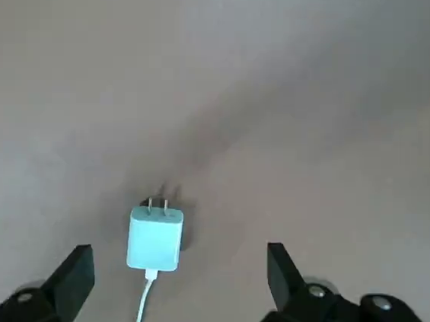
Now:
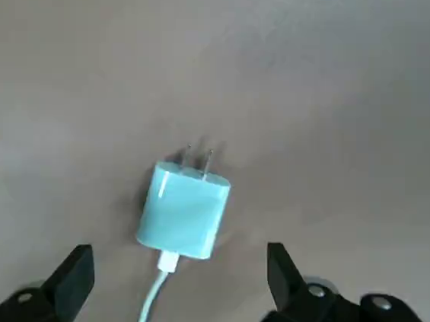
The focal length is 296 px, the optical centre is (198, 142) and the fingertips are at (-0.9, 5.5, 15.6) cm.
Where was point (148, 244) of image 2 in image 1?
[134, 266]
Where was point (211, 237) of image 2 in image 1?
[176, 256]
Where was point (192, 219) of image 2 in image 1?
[161, 246]
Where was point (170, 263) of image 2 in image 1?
[152, 275]
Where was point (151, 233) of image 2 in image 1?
[135, 259]
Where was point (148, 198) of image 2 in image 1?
[130, 234]
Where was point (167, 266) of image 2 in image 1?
[151, 277]
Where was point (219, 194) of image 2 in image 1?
[176, 228]
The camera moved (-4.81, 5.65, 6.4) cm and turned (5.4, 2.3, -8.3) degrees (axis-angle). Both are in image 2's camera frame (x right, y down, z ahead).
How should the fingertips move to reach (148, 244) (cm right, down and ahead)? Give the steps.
Match in image 1: (134, 266)
Lens distortion: small
Corrected for the turn = (134, 266) rotated by (-5.4, -2.3, 8.3) degrees = (98, 290)
Disparity in x = 98 - 148 = -50 px
Pixels from centre = 98 - 198 = -100 px
Depth = (focal length * move right - pixels from centre * move ahead) / disparity = (296 * (-4.81) - (-100) * 6.4) / (-50) = (-1423.76 - (-640)) / (-50) = -783.76 / (-50) = 15.7 cm
Right of the camera = (x - centre x) * depth / focal length = (148 - 198) * 15.7 / 296 = -2.7 cm
Down from the camera = (y - centre y) * depth / focal length = (244 - 142) * 15.7 / 296 = 5.4 cm
From the fingertips = (right, down, depth) - fingertips = (-2.7, 5.4, 15.7) - (-0.9, 5.5, 15.6) = (-1.8, -0.1, 0.1) cm
Is that point where the fingertips would close? yes
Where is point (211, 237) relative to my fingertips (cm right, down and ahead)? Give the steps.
Match in image 1: (176, 256)
Lens distortion: small
Corrected for the turn = (176, 256) rotated by (-5.4, -2.3, 8.3) degrees = (144, 284)
Disparity in x = 144 - 211 = -67 px
Pixels from centre = 144 - 198 = -54 px
Depth = (focal length * move right - pixels from centre * move ahead) / disparity = (296 * (-4.81) - (-54) * 6.4) / (-67) = (-1423.76 - (-345.6)) / (-67) = -1078.16 / (-67) = 16.1 cm
Right of the camera = (x - centre x) * depth / focal length = (211 - 198) * 16.1 / 296 = 0.7 cm
Down from the camera = (y - centre y) * depth / focal length = (237 - 142) * 16.1 / 296 = 5.2 cm
From the fingertips = (right, down, depth) - fingertips = (0.7, 5.2, 16.1) - (-0.9, 5.5, 15.6) = (1.6, -0.3, 0.5) cm
Is that point where the fingertips would close? yes
